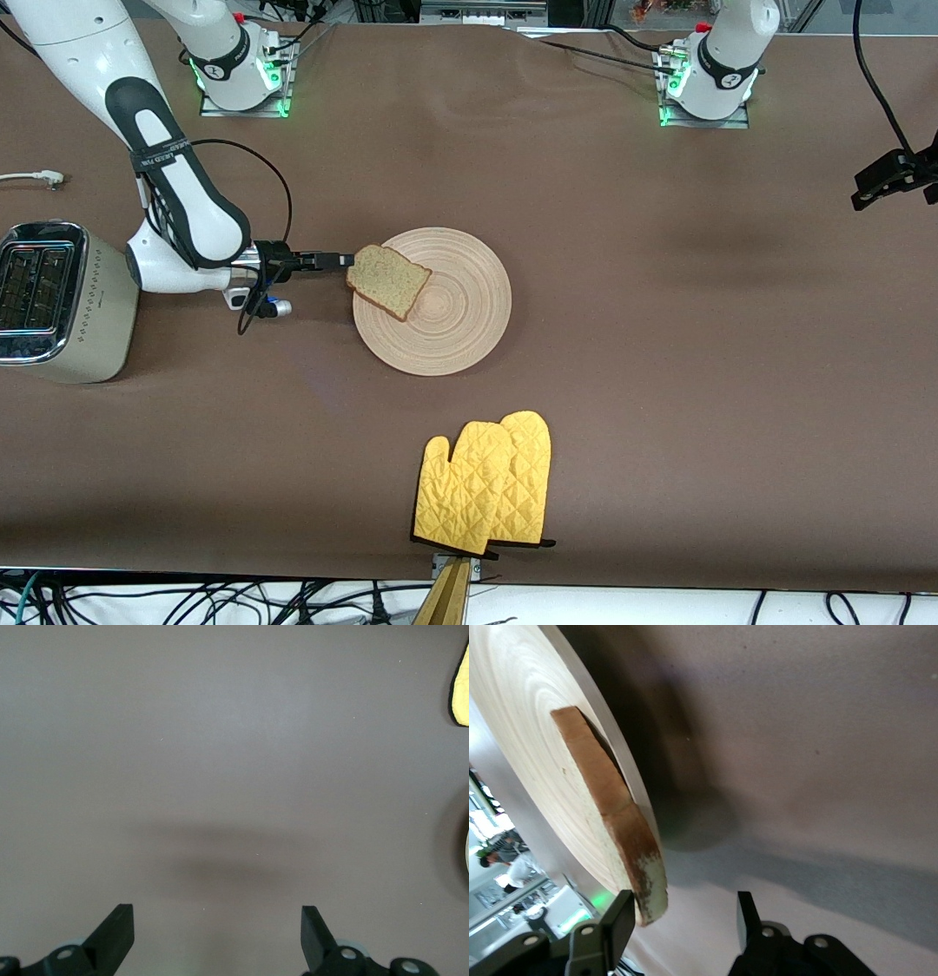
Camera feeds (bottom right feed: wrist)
### The plate seen at x=520, y=735: offset from the fingertips, in the hand frame, in centimetres?
left by 19.5 cm, then up by 11.6 cm, then forward by 16.7 cm

